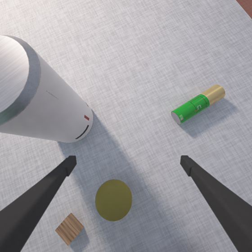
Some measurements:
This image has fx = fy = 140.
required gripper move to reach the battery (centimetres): right 9, up 4, forward 7
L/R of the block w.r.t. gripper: left
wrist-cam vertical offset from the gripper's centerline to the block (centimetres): down 10
